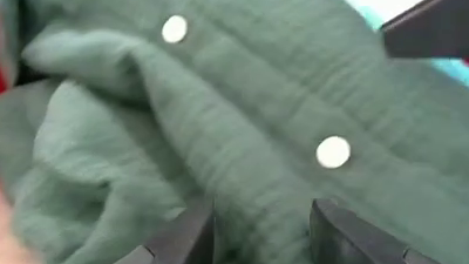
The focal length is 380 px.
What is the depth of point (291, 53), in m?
0.155
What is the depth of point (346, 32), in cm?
15.8
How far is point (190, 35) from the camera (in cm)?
17.0
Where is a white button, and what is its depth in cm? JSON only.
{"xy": [333, 150], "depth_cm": 13.7}
